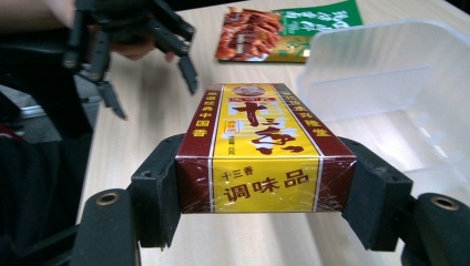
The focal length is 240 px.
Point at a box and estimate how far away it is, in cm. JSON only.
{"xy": [265, 162], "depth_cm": 7.7}
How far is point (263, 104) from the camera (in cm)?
14.9
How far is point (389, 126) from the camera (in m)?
0.27
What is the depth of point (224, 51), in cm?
36.6
